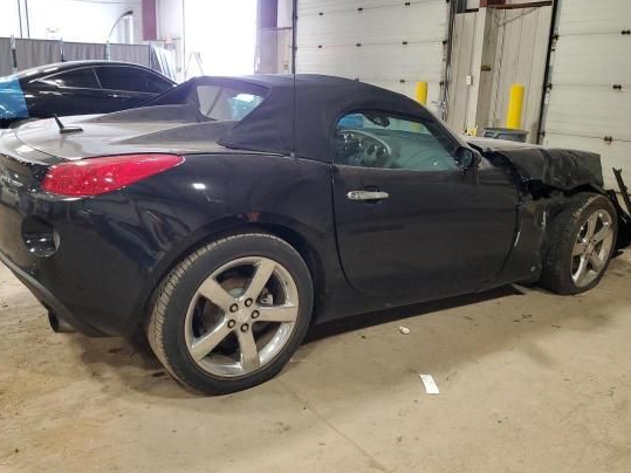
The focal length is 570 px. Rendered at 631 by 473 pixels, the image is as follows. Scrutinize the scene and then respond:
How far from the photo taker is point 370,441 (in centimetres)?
218

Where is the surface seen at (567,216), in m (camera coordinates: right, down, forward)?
(1.59, -0.13, 3.61)

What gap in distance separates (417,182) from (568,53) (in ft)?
24.0

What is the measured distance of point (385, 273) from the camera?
276 cm

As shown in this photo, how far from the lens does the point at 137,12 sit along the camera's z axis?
20845 mm

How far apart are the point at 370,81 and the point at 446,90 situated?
2.02 metres

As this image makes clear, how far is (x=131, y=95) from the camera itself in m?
8.35

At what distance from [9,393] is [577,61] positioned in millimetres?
8828

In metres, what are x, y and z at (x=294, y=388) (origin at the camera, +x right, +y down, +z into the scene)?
(-0.09, 0.67, 2.53)

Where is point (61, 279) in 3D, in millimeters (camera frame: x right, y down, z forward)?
(-948, 159, 2112)

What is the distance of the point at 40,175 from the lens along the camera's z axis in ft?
6.93

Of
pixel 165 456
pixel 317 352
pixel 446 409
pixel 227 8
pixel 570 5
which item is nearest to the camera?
pixel 165 456

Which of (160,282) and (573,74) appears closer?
(160,282)

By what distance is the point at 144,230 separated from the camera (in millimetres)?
2078

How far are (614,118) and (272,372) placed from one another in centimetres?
768

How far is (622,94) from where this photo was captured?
8.15 metres

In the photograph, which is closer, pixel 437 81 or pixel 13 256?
pixel 13 256

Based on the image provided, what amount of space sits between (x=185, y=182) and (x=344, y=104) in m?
0.93

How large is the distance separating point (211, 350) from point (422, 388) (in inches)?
38.0

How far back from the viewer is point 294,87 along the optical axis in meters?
2.67

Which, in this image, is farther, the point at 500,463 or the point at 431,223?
the point at 431,223

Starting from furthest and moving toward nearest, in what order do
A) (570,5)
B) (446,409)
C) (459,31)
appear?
(459,31) > (570,5) > (446,409)

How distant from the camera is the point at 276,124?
2527 mm
